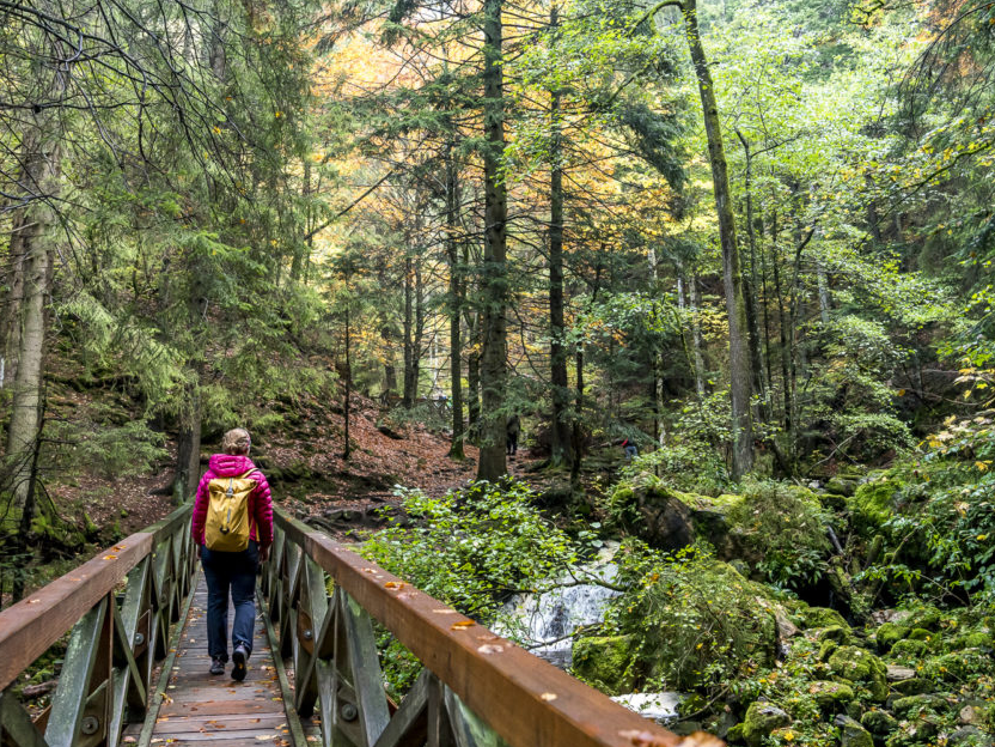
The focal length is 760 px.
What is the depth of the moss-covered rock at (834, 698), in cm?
632.6
